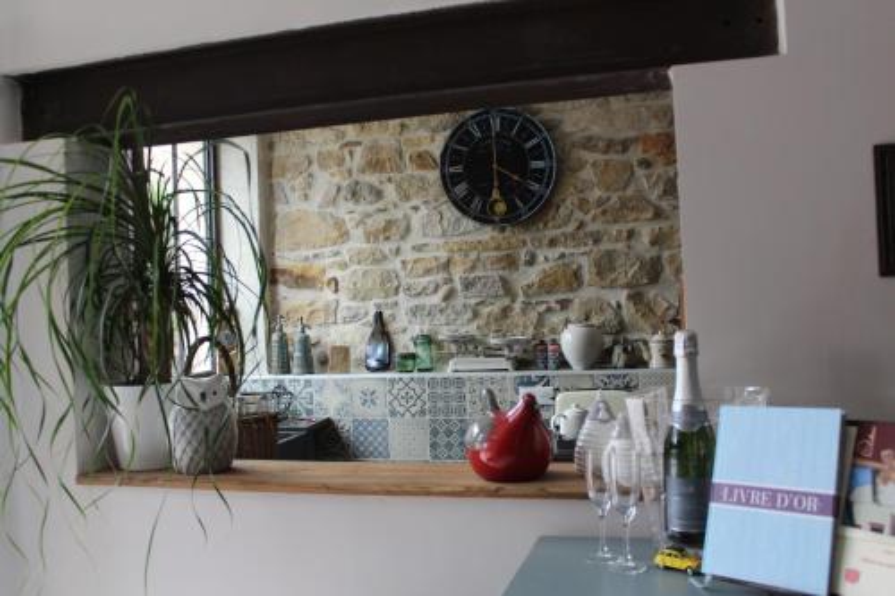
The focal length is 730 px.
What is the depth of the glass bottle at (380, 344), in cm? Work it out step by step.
Endpoints: (379, 309), (378, 372)
True size ≈ 33.7 cm
Apparent size = √((379 − 378)² + (372 − 309)²) = 63 px
Depth = focal length × true size ÷ apparent size = 730 × 33.7 ÷ 63 = 390.5 cm
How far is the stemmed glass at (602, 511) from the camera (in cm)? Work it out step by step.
Endpoints: (594, 448), (605, 562)
True size ≈ 18.6 cm
Apparent size = √((605 − 594)² + (562 − 448)²) = 115 px
Depth = focal length × true size ÷ apparent size = 730 × 18.6 ÷ 115 = 118.1 cm
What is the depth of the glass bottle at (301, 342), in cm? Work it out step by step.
Endpoints: (302, 317), (302, 374)
True size ≈ 31.0 cm
Apparent size = 374 − 317 = 57 px
Depth = focal length × true size ÷ apparent size = 730 × 31.0 ÷ 57 = 397.0 cm
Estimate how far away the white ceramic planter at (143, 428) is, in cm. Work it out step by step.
Endpoints: (137, 385), (141, 471)
True size ≈ 20.4 cm
Apparent size = √((141 − 137)² + (471 − 385)²) = 86 px
Depth = focal length × true size ÷ apparent size = 730 × 20.4 ÷ 86 = 173.2 cm
